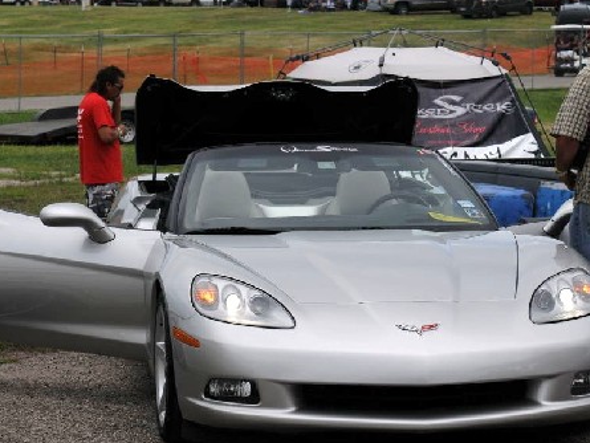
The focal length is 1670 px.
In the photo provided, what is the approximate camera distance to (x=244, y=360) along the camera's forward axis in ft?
20.8

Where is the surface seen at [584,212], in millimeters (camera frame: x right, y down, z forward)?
(1350, -40, 7769)

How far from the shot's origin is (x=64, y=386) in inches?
333

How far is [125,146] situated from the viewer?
29.6 meters

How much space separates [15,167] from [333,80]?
570cm

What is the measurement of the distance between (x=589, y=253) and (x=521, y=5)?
66.8 m

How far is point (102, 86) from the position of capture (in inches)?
487

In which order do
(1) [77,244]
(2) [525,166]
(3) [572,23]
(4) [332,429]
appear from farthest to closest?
(3) [572,23] → (2) [525,166] → (1) [77,244] → (4) [332,429]

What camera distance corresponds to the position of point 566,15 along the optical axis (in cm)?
6019

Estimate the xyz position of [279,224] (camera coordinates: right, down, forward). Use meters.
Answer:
(-0.07, 0.02, 7.61)

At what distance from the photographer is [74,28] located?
7933 centimetres

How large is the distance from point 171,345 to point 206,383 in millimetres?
342

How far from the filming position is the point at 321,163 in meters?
8.14

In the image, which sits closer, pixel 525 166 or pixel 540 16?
pixel 525 166

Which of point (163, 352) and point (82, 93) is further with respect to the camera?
point (82, 93)

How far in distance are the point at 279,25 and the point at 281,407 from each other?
68.3 meters

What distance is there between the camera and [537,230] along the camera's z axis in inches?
324

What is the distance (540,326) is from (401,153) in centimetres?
200

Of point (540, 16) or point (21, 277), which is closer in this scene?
point (21, 277)

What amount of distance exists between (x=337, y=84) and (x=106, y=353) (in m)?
13.7

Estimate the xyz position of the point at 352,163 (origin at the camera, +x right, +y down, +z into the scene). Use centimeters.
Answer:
(28, -28, 813)

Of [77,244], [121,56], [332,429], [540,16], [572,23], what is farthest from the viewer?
[540,16]

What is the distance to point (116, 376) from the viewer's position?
28.7 feet
